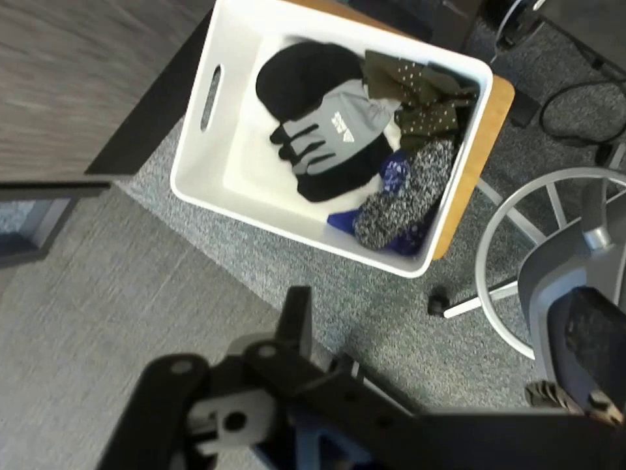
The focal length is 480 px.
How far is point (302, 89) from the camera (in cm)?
76.0
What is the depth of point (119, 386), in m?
1.650
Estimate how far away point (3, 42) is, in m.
0.787
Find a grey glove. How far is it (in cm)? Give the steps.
Pixel: (321, 139)
Edge pixels: (289, 160), (376, 100)
Span in the image = √((376 − 289)² + (160 − 100)²) = 106 px
True span ≈ 17.1 cm
Depth = focal length × true span ÷ span in the image = 480 × 17.1 ÷ 106 = 77.4 cm
